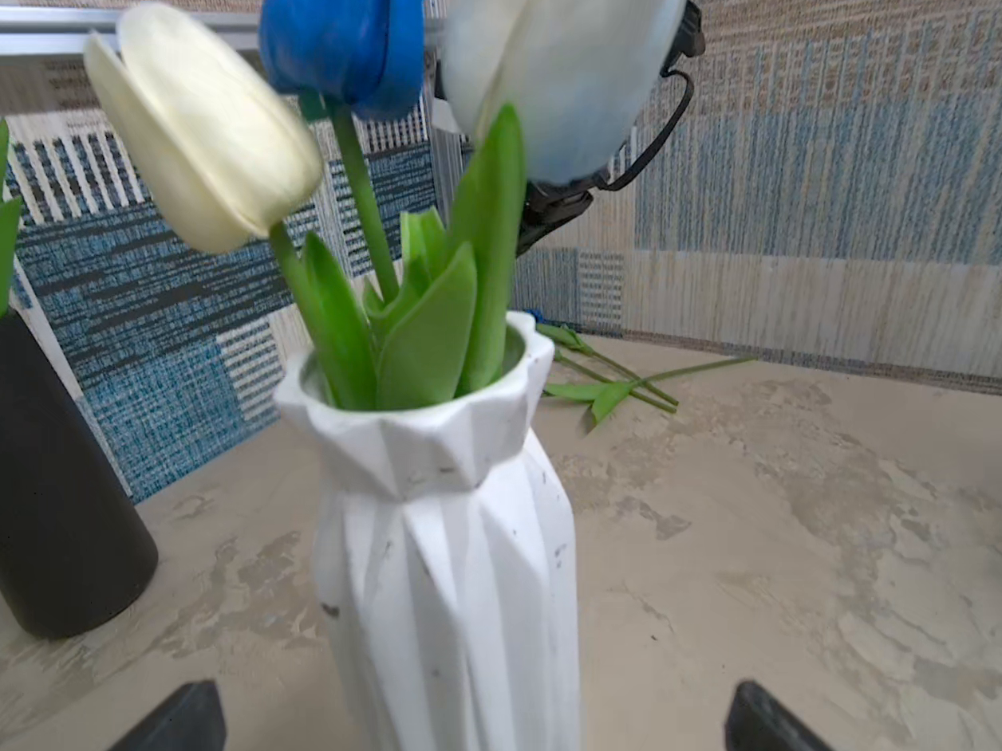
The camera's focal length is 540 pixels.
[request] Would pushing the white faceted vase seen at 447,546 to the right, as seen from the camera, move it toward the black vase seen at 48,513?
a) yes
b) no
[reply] b)
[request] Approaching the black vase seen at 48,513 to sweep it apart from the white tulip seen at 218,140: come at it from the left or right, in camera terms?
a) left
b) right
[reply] b)
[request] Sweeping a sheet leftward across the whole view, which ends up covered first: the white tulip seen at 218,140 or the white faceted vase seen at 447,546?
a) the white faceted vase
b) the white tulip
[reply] a)
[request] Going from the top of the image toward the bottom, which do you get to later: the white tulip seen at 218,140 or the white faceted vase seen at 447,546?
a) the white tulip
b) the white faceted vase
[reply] b)
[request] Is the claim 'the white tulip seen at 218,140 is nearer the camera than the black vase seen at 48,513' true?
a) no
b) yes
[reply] b)
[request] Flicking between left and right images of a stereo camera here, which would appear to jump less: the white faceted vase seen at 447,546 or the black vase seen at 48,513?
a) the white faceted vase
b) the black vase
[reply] b)
